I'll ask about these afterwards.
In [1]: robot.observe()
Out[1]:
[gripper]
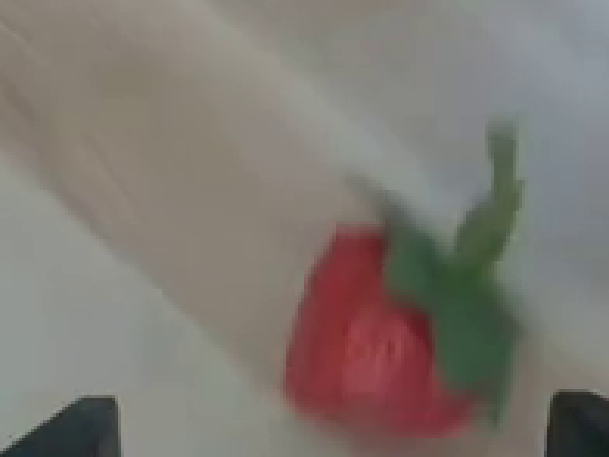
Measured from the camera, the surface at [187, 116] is eighteen centimetres away.
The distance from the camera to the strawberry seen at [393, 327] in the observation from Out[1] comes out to fifteen centimetres.
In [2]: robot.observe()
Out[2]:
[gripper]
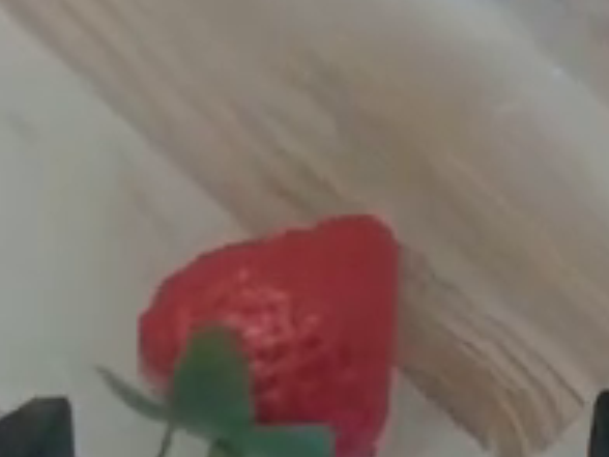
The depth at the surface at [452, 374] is fourteen centimetres.
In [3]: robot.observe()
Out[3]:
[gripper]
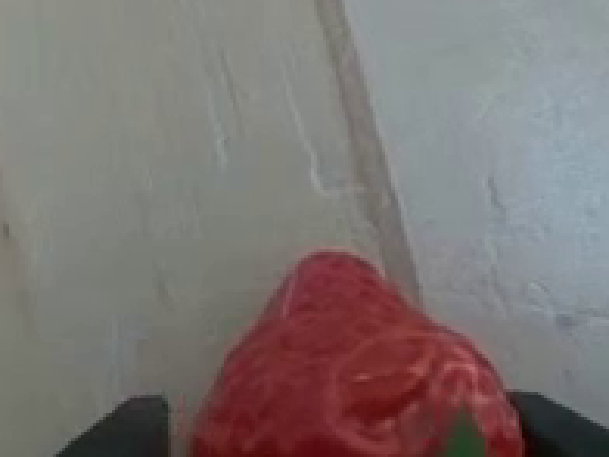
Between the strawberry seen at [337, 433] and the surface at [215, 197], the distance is four centimetres.
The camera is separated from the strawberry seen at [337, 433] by eight centimetres.
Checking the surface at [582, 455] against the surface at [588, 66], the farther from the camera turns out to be the surface at [588, 66].
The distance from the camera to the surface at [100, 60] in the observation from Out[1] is eighteen centimetres.
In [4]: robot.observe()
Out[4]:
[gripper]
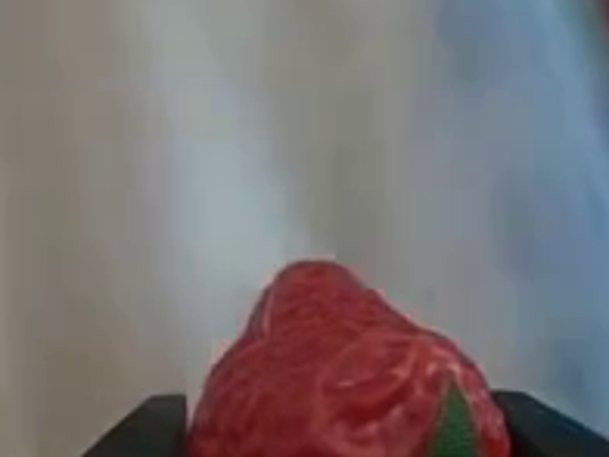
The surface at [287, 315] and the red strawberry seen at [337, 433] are two centimetres apart.
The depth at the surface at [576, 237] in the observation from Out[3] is twelve centimetres.
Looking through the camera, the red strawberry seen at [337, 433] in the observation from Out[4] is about eight centimetres away.
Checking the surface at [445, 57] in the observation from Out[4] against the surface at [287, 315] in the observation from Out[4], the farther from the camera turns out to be the surface at [445, 57] in the observation from Out[4].
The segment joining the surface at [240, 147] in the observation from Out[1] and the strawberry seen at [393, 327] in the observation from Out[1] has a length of five centimetres.
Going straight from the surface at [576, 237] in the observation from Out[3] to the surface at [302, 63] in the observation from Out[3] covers four centimetres.
